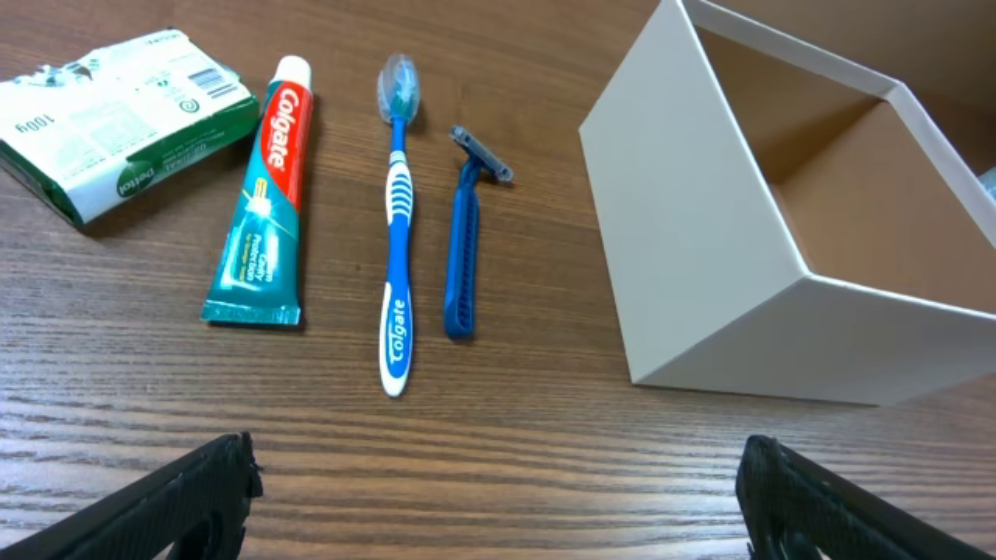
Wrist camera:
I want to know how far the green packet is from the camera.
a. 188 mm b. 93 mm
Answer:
a. 188 mm
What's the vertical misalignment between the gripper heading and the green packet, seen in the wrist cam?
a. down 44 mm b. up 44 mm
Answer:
b. up 44 mm
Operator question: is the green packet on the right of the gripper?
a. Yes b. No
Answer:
b. No
